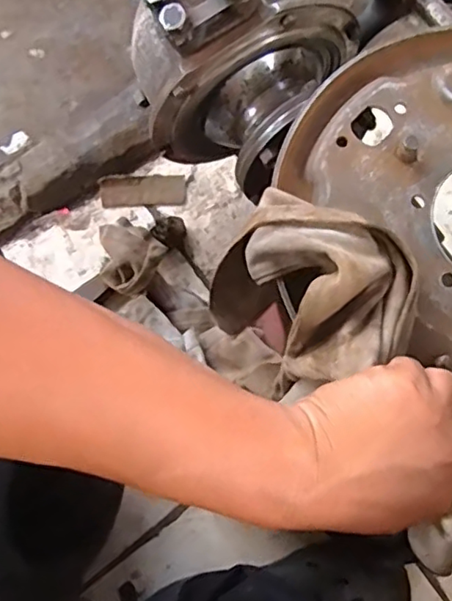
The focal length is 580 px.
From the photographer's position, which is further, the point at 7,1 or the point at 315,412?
the point at 7,1

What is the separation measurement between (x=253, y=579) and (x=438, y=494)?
10.32 inches

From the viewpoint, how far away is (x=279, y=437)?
26.1 centimetres

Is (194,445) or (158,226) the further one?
(158,226)

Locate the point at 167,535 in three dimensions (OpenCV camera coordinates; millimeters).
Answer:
(-57, 255, 672)

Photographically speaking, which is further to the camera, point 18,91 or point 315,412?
point 18,91

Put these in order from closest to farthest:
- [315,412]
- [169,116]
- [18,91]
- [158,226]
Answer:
1. [315,412]
2. [169,116]
3. [158,226]
4. [18,91]

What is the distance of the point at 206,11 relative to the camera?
393mm

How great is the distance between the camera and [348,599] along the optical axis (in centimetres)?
58.4

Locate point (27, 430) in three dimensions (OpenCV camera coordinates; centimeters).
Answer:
(-7.4, 5.0, 24.5)

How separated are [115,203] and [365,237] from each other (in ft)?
1.680

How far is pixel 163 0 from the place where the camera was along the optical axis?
1.294ft

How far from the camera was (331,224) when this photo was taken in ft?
1.144

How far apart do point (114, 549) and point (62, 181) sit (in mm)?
450

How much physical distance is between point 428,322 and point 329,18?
0.825 ft

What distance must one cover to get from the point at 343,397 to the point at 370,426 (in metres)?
0.019

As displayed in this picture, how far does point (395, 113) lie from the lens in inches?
15.33

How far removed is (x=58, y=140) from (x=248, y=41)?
46.2cm

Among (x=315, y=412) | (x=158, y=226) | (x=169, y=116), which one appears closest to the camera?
(x=315, y=412)

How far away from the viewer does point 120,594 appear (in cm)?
65.0

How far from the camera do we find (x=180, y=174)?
810 mm

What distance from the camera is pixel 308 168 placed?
1.290ft

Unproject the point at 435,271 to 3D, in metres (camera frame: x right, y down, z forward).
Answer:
(0.139, -0.019, 0.364)
